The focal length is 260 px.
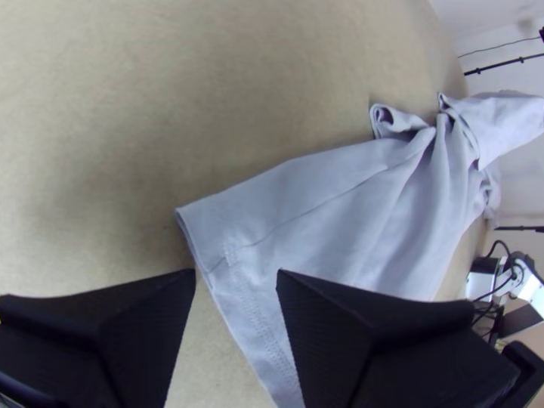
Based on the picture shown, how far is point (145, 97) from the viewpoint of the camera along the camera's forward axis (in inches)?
4.03

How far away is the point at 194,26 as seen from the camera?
4.52 inches

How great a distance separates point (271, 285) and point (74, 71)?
145mm

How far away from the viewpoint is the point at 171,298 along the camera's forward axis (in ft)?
0.241

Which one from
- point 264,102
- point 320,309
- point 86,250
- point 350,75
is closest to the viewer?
point 320,309

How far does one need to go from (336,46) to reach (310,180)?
0.394ft

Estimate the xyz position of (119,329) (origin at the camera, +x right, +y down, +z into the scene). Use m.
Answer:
(-0.030, 0.026, 0.042)

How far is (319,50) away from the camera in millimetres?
164

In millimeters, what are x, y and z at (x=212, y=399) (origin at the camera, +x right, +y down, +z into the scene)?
(-30, 113, 116)

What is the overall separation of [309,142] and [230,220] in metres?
0.069

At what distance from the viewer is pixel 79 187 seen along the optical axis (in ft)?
0.285

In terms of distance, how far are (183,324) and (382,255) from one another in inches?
5.45

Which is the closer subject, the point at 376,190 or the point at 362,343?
the point at 362,343

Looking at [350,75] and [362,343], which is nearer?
[362,343]

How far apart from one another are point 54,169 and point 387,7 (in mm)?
392

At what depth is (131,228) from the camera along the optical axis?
0.326 feet

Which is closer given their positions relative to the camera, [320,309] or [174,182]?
[320,309]

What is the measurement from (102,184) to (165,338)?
0.068m

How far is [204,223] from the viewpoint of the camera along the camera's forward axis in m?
0.116

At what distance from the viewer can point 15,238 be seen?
0.069m

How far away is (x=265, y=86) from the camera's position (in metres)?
0.137

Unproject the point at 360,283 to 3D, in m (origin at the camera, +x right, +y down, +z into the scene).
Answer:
(0.059, 0.051, 0.159)

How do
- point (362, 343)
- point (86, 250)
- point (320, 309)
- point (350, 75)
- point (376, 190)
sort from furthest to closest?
point (350, 75) > point (376, 190) > point (86, 250) > point (320, 309) > point (362, 343)
